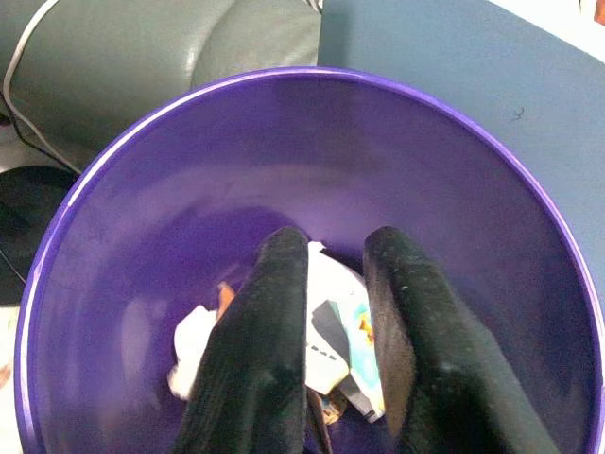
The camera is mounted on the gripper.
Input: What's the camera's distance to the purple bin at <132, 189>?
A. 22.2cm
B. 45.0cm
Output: A. 22.2cm
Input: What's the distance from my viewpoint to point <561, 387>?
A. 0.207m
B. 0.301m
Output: A. 0.207m
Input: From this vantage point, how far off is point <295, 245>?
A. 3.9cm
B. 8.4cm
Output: B. 8.4cm
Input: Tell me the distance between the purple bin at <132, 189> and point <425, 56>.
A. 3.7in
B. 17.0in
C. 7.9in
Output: C. 7.9in
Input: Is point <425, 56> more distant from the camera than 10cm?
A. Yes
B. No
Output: A. Yes
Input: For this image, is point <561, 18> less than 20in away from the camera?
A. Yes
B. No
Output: A. Yes
